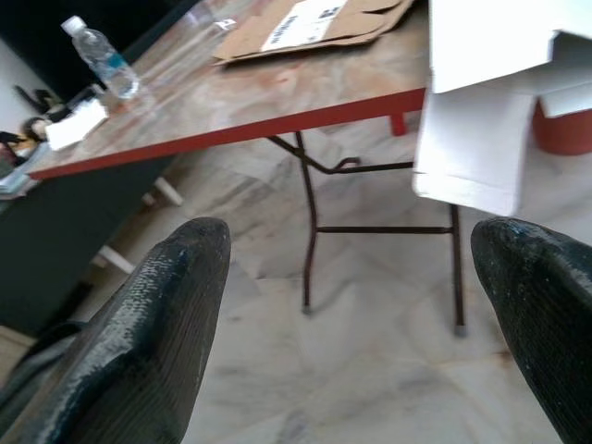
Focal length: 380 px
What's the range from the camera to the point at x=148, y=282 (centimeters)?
6.3 cm from the camera.
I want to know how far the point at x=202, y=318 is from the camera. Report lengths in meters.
0.076 m or so.
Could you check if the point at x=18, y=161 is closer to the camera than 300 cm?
Yes
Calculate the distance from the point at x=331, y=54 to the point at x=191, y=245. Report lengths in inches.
Straight line: 13.0 in.
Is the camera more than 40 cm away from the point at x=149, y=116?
Yes
